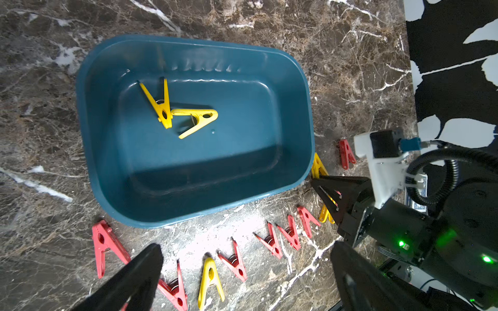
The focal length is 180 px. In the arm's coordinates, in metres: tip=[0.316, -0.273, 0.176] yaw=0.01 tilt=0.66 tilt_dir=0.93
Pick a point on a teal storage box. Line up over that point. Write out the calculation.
Teal storage box: pixel (242, 161)
Going straight down, the gripper lands at: (205, 206)
Gap right in the picture ≈ 0.068 m
Gap up in the picture ≈ 0.042 m
Picture right, in the arm's axes = (cos(yaw), sin(yaw)) = (cos(0.01), sin(0.01)) = (1.000, 0.010)
Picture up, in the arm's axes = (-sin(yaw), cos(yaw)) = (-0.010, 1.000)
Move = gap right × picture right + gap up × picture up = 0.068 × (1.000, 0.010) + 0.042 × (-0.010, 1.000) = (0.068, 0.043) m
Target = tip + move = (0.316, -0.273) + (0.068, 0.043) = (0.384, -0.230) m
Distance to move = √(0.068² + 0.043²) = 0.080 m
Lined up already (within 0.02 m)? 0.080 ≥ 0.02, so no
